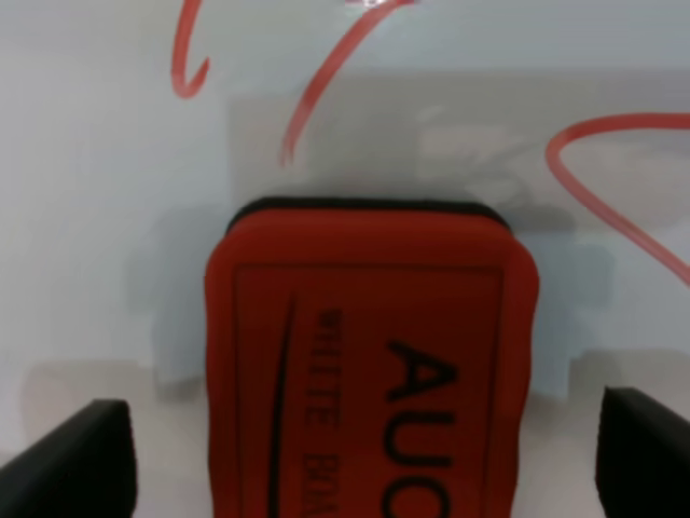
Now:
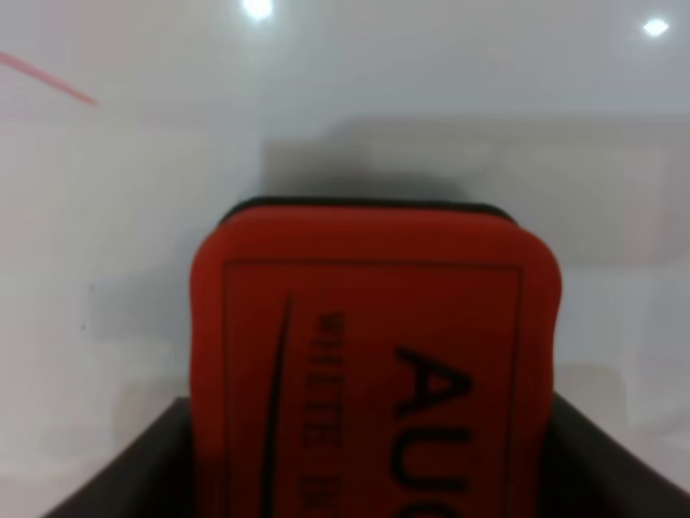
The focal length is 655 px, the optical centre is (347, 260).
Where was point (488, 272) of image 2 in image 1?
moved
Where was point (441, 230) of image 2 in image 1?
moved
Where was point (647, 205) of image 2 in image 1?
out of view
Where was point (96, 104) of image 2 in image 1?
out of view
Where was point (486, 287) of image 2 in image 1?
moved
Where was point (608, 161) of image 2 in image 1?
out of view
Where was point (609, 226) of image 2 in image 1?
out of view
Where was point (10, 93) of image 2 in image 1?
out of view
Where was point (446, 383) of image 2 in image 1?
moved
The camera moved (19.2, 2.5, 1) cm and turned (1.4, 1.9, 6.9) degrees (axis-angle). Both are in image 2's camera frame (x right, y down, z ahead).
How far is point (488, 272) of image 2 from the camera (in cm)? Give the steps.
In image 1: it moved, so can't triangulate
Depth ≈ 9.6 cm
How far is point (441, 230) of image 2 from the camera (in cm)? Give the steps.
In image 1: it moved, so can't triangulate
Depth ≈ 9.6 cm
